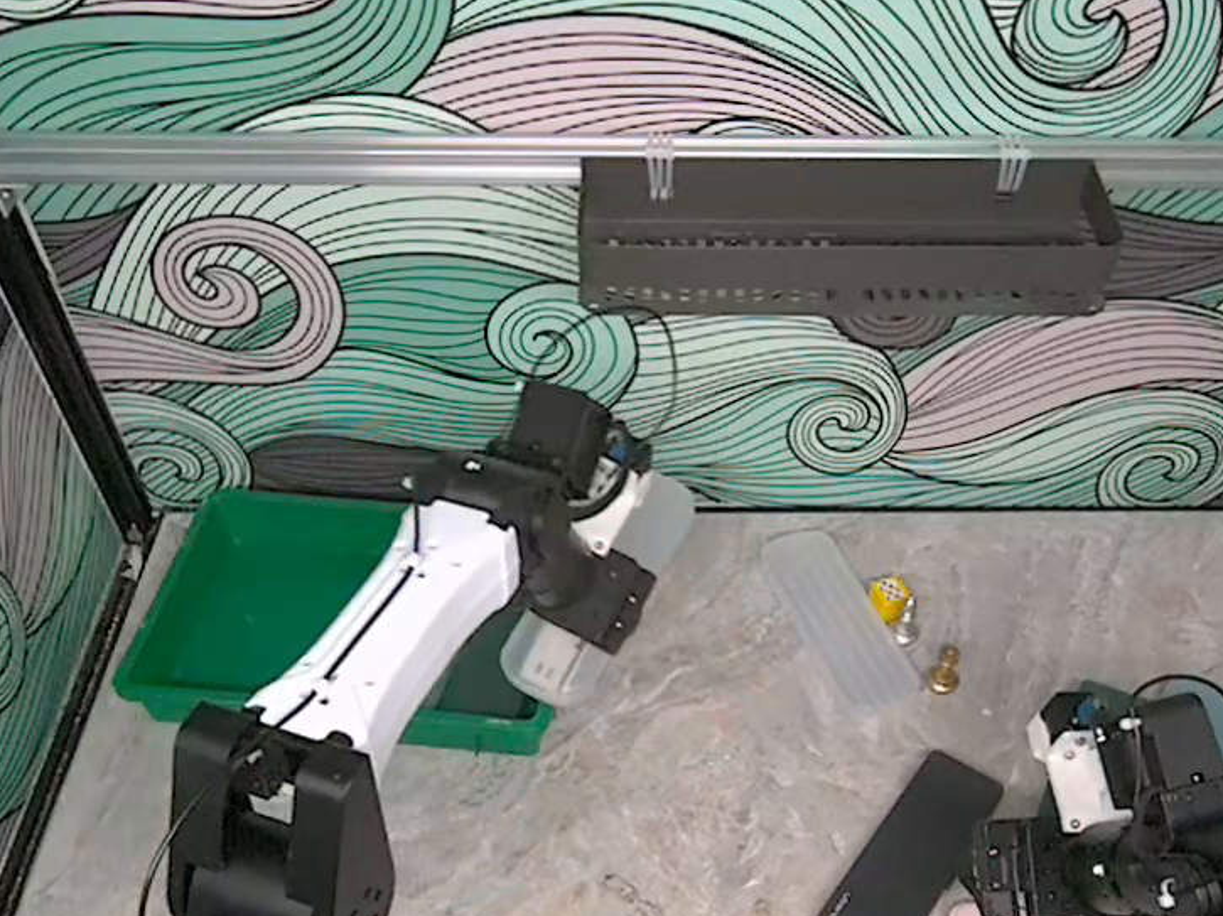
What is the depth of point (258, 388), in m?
1.162
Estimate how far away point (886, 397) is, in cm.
118.4
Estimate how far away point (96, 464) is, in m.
1.189
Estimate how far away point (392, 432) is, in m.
1.228
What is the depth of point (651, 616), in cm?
116.3
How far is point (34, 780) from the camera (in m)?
1.090
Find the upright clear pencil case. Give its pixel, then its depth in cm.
(835, 614), 113.6 cm
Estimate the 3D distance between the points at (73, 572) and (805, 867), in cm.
74.2
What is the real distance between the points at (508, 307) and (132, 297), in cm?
33.3
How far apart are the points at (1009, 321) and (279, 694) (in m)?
0.788
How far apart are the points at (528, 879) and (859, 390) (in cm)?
55.6
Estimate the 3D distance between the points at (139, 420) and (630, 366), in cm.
48.1
